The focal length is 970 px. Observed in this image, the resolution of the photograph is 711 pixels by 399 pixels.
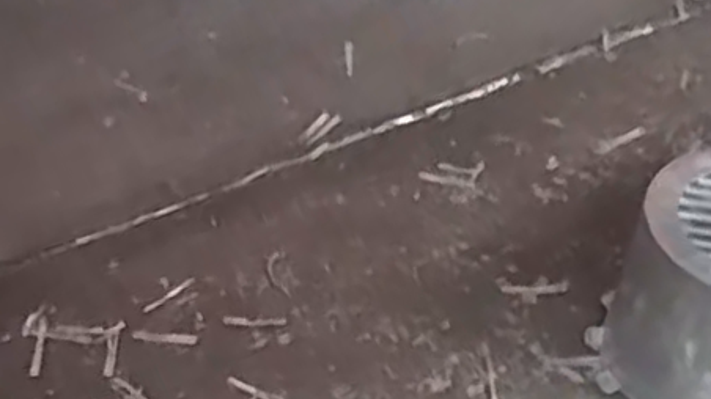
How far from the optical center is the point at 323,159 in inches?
24.80

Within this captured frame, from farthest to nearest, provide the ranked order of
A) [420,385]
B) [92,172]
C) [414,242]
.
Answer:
1. [92,172]
2. [414,242]
3. [420,385]

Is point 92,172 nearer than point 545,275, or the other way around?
point 545,275

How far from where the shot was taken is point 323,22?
0.730 meters

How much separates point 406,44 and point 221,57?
136 millimetres

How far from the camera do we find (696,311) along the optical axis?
44.2 centimetres

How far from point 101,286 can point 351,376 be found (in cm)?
15.9

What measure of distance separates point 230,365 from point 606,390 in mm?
200

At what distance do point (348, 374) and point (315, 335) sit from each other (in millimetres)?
33

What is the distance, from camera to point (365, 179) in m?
0.615

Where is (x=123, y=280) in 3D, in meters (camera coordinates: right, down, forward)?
(-0.137, 0.048, 0.565)

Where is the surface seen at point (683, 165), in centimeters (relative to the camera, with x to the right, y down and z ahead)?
(15.2, -1.5, 45.7)

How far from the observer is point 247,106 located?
664 mm

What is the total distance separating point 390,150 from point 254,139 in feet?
0.299

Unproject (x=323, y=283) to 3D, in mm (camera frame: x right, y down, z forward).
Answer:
(-19, 49, 564)

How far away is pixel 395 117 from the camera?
652 mm

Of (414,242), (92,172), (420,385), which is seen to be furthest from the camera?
(92,172)

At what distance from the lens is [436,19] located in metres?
0.721

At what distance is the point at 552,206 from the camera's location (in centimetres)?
59.5

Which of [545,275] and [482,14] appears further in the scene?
[482,14]

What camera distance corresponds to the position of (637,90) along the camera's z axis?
0.655 metres

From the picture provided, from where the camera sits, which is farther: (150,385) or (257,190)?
(257,190)

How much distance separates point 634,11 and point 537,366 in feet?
0.995
